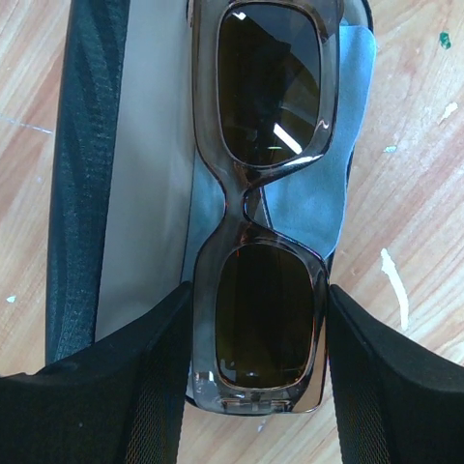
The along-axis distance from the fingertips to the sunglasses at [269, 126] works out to 2.7 cm.
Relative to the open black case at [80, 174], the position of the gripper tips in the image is lower.
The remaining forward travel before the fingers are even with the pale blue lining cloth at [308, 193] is 1.6 cm.
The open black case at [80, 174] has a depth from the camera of 9.2 cm.
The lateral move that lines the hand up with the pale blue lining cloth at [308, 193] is 1.6 cm to the right.
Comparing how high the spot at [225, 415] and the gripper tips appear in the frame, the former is lower.
